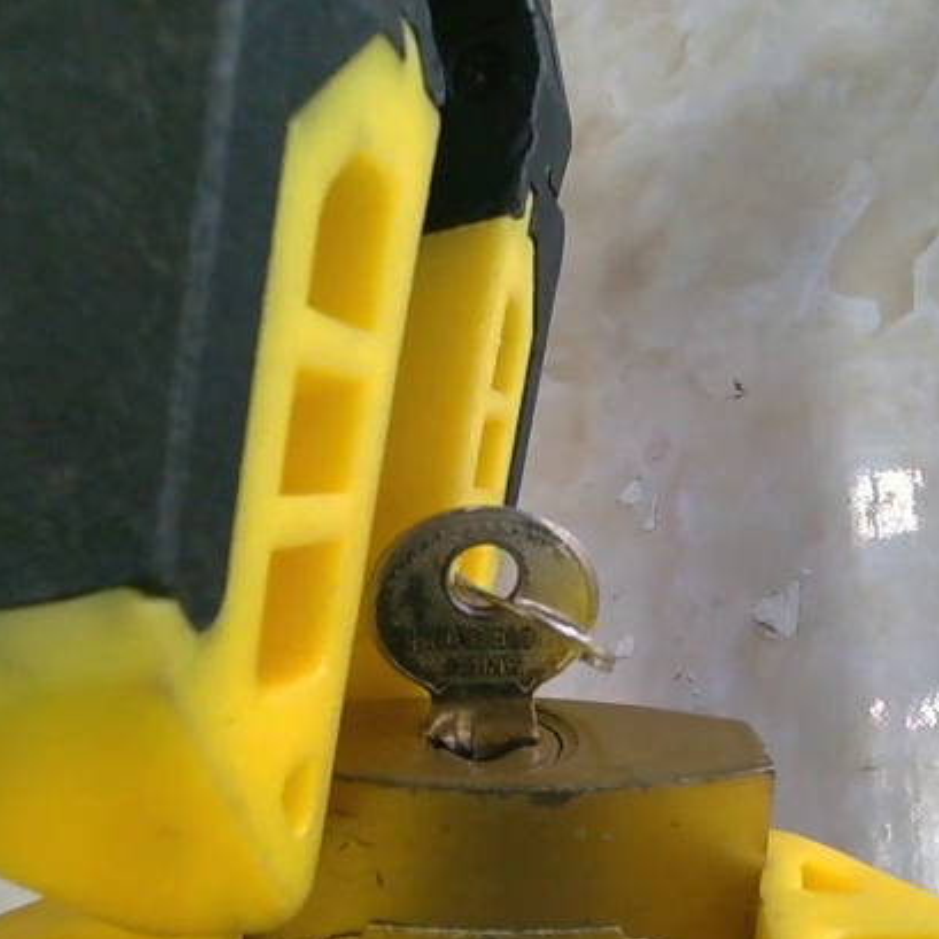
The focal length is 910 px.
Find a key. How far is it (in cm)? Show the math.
Position in the image: (483, 650)
Opposite edges: (402, 672), (594, 573)
Size in the image = √((594 − 402)² + (672 − 573)²) = 216 px
Actual size ≈ 2.0 cm
Depth = focal length × actual size ÷ size in the image = 910 × 2.0 ÷ 216 = 8.4 cm
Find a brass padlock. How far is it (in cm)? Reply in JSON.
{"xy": [529, 917], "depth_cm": 7.2}
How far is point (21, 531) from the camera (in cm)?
4.1
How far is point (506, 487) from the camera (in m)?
0.108
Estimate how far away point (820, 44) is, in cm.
30.4
